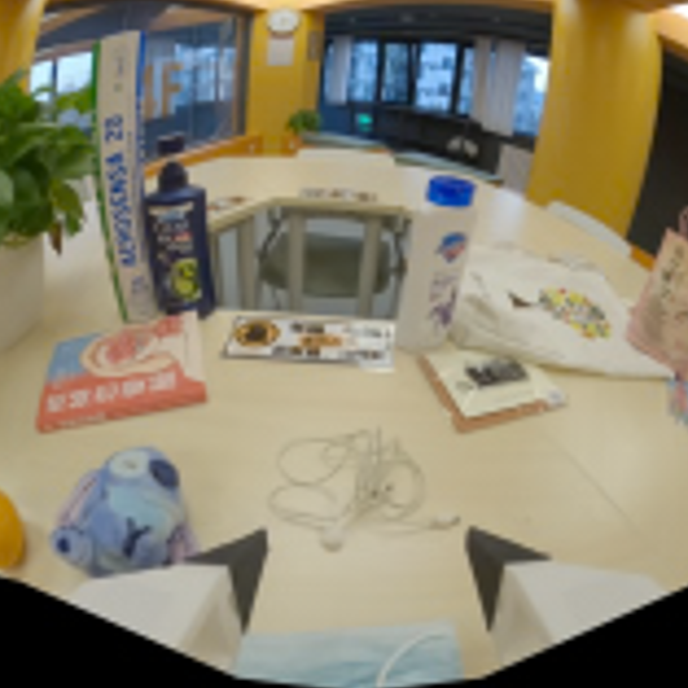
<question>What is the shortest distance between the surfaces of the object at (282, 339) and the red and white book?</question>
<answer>Around 3.2 centimetres</answer>
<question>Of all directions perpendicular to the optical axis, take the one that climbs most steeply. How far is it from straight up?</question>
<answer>Around 37 deg</answer>
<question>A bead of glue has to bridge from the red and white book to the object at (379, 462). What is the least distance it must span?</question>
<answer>Around 9.3 centimetres</answer>
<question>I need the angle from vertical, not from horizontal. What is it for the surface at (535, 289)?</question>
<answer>Around 88 deg</answer>
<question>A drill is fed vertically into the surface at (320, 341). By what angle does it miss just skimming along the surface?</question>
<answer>Around 90 deg</answer>
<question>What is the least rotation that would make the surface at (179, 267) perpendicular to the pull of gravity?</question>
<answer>Around 88 deg</answer>
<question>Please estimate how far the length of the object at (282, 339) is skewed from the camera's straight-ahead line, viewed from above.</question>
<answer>Around 85 deg</answer>
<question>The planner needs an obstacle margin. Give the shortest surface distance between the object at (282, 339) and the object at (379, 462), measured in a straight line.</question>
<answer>Around 10.5 centimetres</answer>
